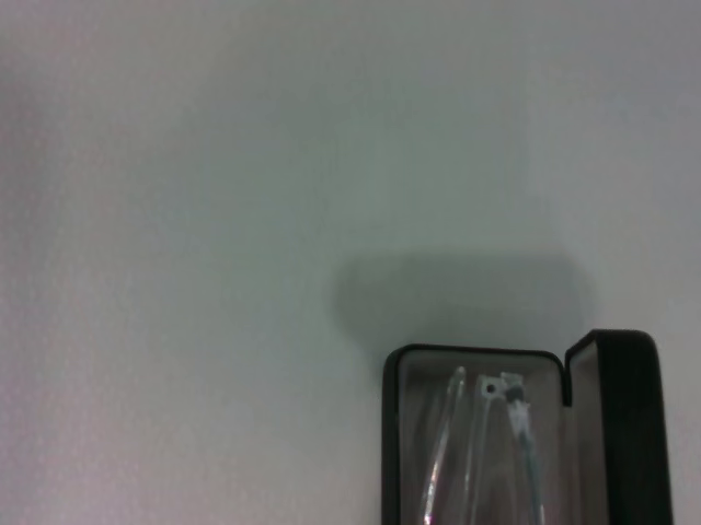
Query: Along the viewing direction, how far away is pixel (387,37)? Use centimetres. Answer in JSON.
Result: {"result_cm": 26.8}
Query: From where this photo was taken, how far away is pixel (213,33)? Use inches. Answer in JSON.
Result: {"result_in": 10.2}
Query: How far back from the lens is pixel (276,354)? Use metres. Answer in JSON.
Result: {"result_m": 0.234}
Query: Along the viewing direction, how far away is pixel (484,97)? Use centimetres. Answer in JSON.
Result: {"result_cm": 26.8}
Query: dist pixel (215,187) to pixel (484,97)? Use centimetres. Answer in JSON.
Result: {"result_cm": 11.3}
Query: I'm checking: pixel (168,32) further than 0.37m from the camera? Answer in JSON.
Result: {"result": false}
